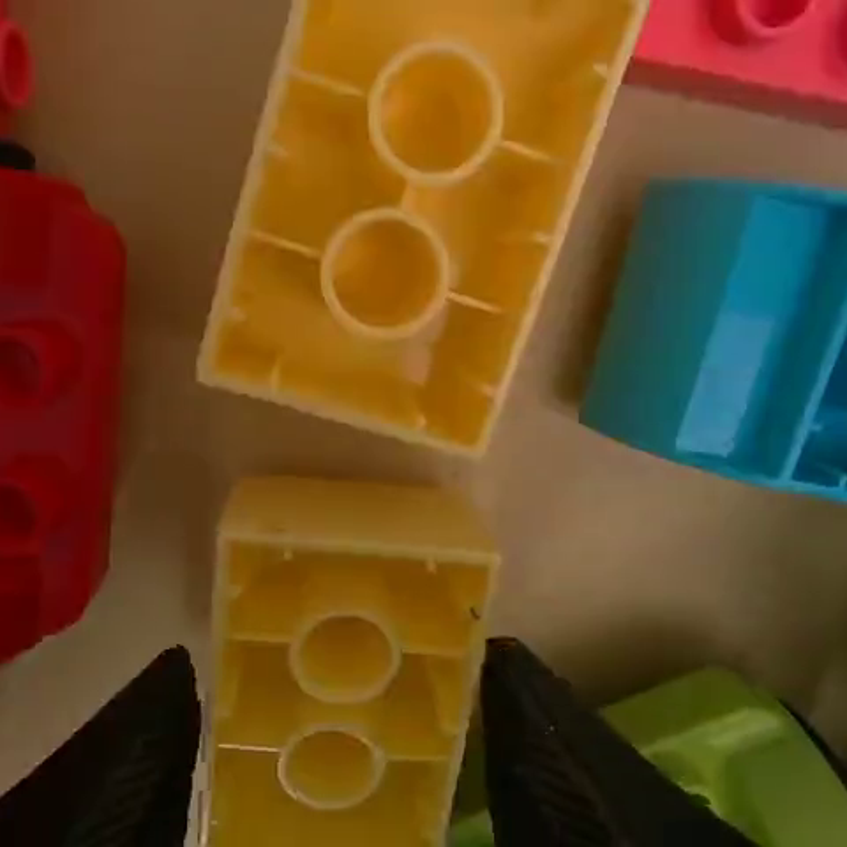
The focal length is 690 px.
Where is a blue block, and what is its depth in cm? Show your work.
Pixel: (742, 336)
Opposite edges: (730, 477), (784, 184)
Size in the image = sqrt((784 - 730)^2 + (477 - 184)^2) = 298 px
True size: about 3.3 cm
Distance = focal length * true size / size in the image = 690 * 3.3 / 298 = 7.6 cm
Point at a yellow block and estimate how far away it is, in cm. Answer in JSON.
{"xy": [350, 530], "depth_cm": 8.2}
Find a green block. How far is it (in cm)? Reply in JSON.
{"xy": [729, 759], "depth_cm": 9.7}
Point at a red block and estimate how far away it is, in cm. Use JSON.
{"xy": [802, 46], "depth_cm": 8.0}
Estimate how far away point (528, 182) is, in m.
0.072
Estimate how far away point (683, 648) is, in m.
0.111
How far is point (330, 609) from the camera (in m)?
0.078
